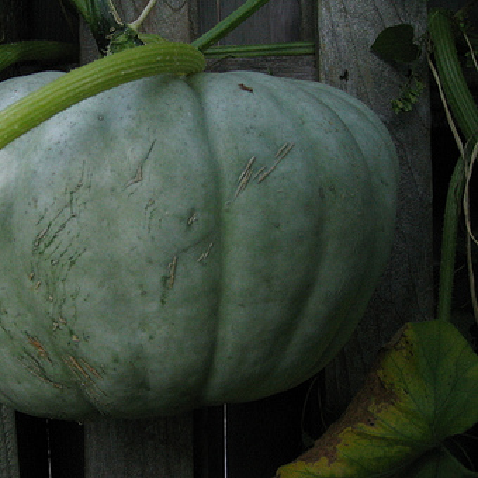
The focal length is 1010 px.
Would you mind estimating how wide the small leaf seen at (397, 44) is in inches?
1.0 inches
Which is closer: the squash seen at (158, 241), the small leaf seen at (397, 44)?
the squash
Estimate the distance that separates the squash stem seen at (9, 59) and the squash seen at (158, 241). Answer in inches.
9.4 inches
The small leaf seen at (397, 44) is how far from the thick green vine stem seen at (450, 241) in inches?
6.0 inches
